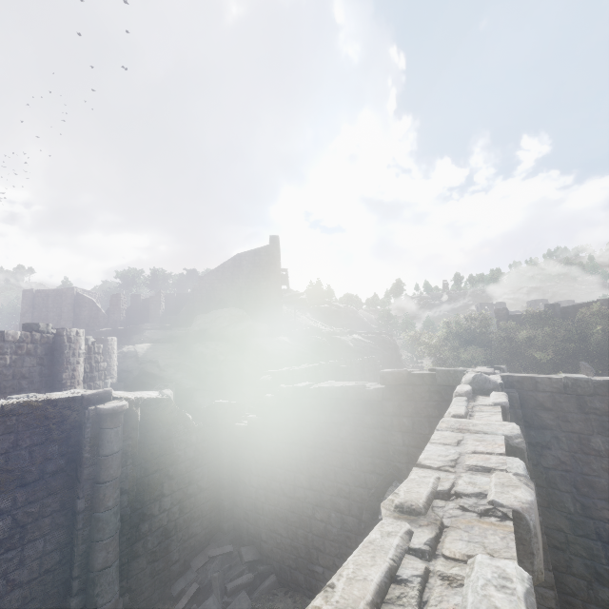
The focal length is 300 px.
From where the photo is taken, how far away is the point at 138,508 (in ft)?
29.7

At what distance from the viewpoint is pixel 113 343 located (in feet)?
81.0

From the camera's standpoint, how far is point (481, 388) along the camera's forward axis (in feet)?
16.4

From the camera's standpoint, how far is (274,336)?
3484cm

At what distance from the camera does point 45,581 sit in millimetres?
7086

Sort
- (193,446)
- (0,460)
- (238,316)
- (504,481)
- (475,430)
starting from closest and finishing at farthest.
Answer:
(504,481)
(475,430)
(0,460)
(193,446)
(238,316)

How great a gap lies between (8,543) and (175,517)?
4.32 meters

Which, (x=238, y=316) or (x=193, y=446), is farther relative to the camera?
(x=238, y=316)

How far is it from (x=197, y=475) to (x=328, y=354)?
79.2ft

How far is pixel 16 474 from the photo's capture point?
22.6 ft

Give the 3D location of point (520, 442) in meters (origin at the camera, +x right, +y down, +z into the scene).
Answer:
(1.98, 1.26, 2.79)

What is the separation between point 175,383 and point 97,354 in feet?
35.8

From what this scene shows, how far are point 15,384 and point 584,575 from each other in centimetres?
1807

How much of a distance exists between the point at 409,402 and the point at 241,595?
25.6 ft

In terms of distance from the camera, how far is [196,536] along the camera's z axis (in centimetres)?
1045

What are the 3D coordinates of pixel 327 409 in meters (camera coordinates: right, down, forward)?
(0.75, 3.37, 9.77)

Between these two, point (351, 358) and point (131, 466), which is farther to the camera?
point (351, 358)

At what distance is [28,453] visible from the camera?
7.19 metres

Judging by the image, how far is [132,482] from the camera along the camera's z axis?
28.6 ft

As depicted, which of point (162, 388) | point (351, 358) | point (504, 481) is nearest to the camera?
point (504, 481)

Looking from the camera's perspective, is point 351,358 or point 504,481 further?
point 351,358

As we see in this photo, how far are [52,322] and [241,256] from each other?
23.5 m

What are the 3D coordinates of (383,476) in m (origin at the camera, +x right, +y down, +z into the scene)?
(2.23, 4.82, 8.55)
